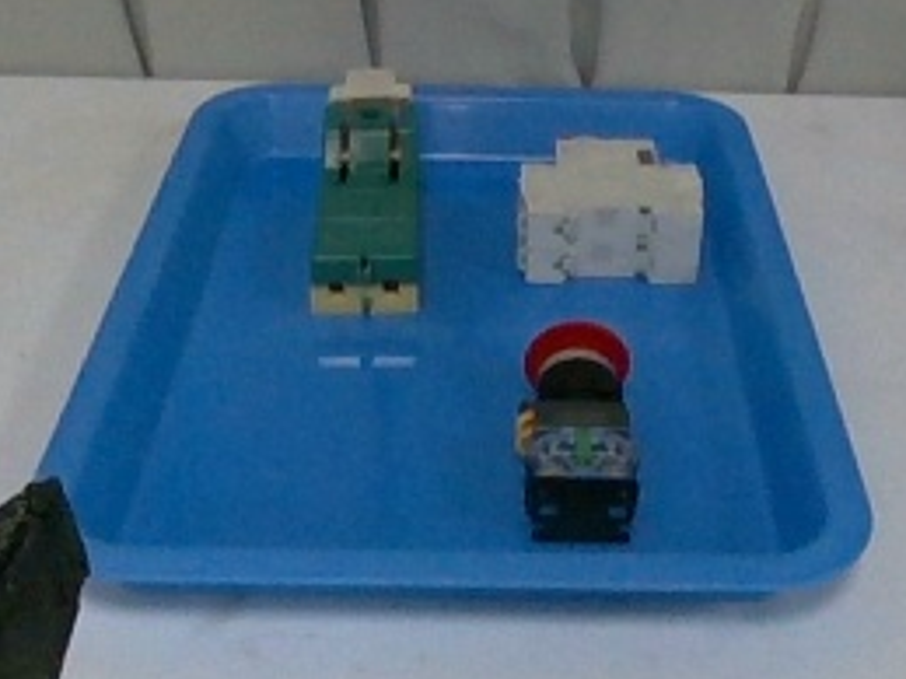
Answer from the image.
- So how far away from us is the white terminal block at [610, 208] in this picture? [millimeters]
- About 581 millimeters.
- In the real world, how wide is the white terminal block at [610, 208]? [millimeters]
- About 76 millimeters.
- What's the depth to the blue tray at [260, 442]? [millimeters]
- About 507 millimeters.
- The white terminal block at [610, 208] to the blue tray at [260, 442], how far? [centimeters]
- About 17.4 centimeters.
